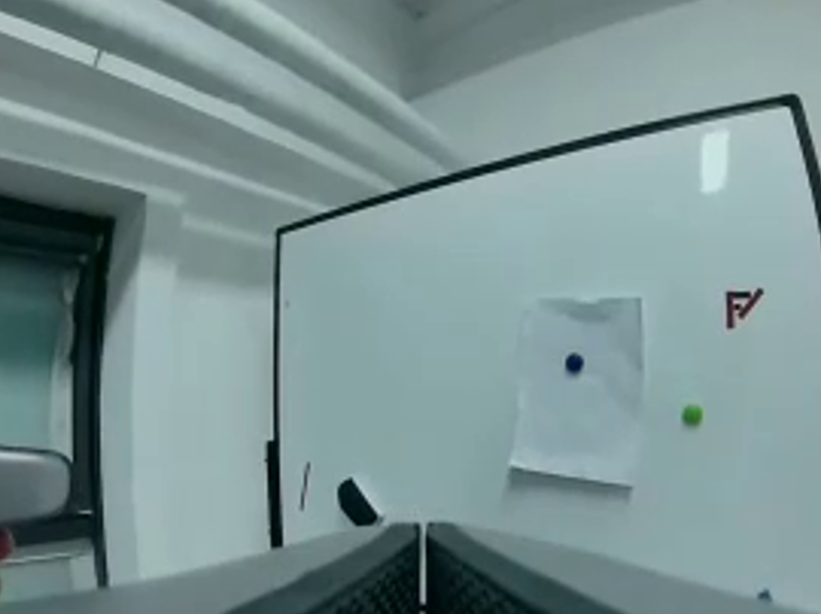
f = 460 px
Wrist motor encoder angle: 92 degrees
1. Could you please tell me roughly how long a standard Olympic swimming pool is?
A standard Olympic swimming pool is 50 metres long.
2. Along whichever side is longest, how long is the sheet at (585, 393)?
30.6cm.
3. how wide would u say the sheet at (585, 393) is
21.4cm.
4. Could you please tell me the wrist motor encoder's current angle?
The wrist motor encoder reads 92 degrees.
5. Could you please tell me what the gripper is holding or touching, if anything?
Nothing that can be seen
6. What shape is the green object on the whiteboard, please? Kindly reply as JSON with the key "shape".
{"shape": "round"}
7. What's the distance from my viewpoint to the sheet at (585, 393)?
72.5cm.
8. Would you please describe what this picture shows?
A gripper's jaws are at the bottom edge of the view, facing a dark-framed whiteboard with a few items on it, in a pale room with pipes overhead and a window on the left.
